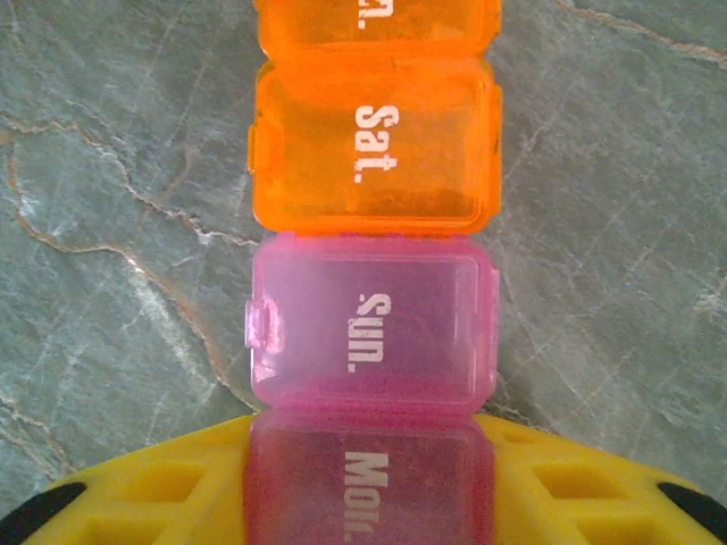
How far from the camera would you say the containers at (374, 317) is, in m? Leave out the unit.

0.074

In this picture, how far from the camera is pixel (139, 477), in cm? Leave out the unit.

6.8

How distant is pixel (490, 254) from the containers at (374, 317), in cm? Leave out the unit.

3.4

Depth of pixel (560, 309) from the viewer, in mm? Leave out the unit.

94

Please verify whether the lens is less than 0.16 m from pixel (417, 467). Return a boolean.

true

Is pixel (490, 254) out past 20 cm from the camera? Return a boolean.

false

